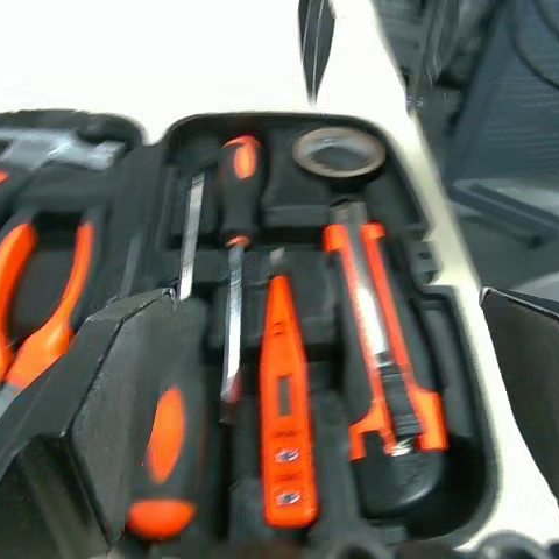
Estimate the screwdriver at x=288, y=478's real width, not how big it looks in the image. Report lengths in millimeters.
19 mm
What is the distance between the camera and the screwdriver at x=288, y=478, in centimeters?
15.8 cm
